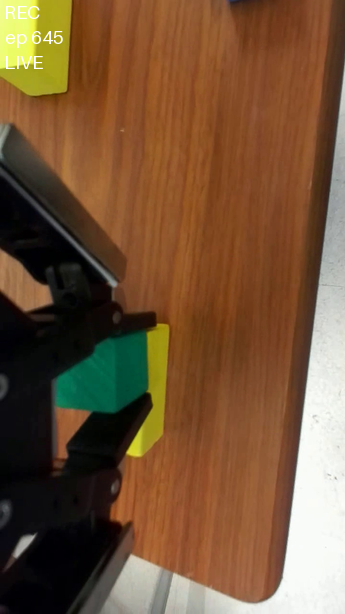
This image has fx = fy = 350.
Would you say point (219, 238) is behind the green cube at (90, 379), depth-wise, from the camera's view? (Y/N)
Y
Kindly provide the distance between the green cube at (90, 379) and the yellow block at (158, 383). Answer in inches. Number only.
2.0
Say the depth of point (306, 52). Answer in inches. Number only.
6.4
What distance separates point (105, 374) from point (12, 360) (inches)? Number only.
2.7
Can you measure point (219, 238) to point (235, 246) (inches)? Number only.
0.4
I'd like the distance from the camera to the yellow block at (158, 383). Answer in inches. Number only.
7.2
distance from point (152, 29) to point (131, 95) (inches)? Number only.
1.4
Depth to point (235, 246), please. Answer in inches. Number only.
7.0
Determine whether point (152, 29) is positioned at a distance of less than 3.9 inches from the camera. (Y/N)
N
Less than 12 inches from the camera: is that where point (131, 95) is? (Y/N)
Y
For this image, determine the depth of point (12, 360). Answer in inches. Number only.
2.9
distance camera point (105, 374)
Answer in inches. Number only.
5.5
